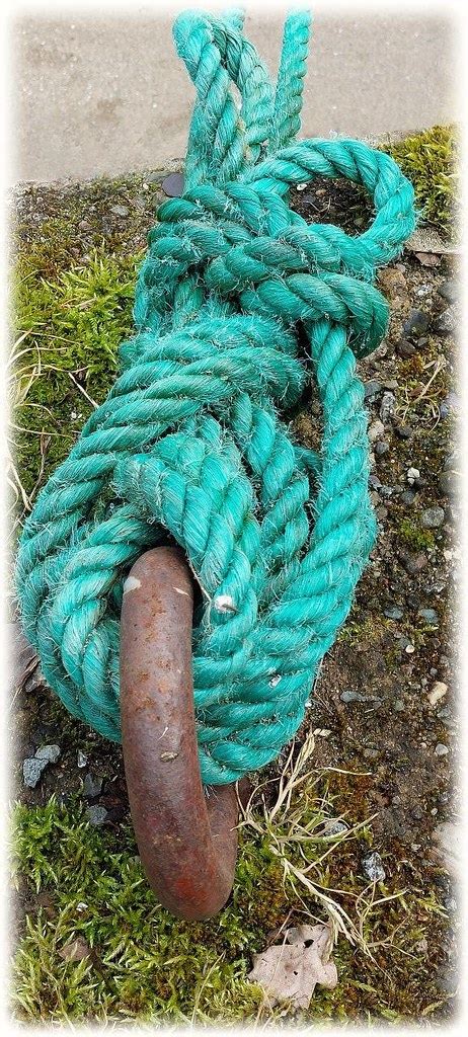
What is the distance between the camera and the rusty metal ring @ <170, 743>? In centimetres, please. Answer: About 83.6 centimetres.
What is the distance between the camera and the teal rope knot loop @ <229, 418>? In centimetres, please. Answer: About 100.7 centimetres.
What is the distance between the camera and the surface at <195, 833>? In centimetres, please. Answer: About 85.7 centimetres.
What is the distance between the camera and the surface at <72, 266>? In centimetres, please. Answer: About 130.1 centimetres.
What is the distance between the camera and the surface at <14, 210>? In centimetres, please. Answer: About 134.0 centimetres.
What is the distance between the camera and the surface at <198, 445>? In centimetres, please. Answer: About 95.4 centimetres.
